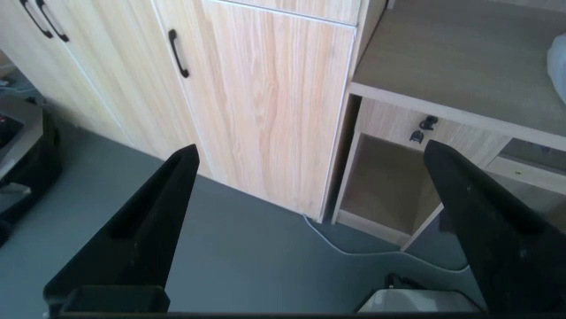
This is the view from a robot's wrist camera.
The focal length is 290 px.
Point (351, 197) appears at a camera distance of 1096 mm.
The distance from the camera to point (34, 187) is 1270 mm.
Between point (90, 216) and point (531, 80), the lens is nearest to point (531, 80).
Point (188, 296) has a depth from the camera of 1034 mm.
In this image, the depth of point (249, 288) is roughly 1052 mm.
Point (68, 56) appears at a camera distance of 972 mm.
